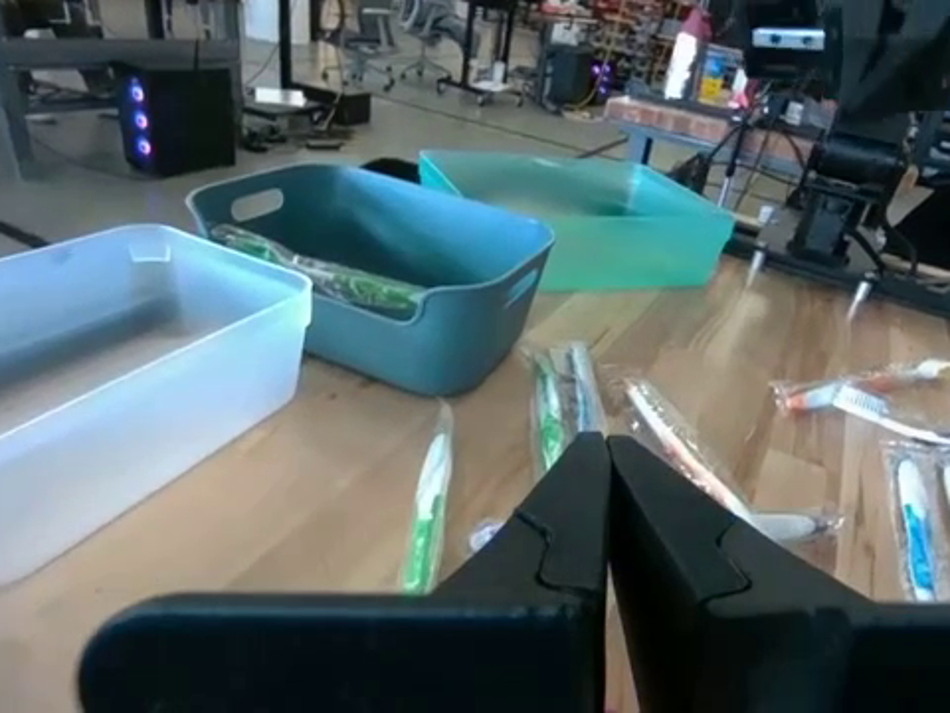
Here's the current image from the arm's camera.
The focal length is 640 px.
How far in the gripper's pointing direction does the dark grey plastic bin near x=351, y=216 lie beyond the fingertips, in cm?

40.2 cm

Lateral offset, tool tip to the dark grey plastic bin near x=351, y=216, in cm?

15.8 cm left

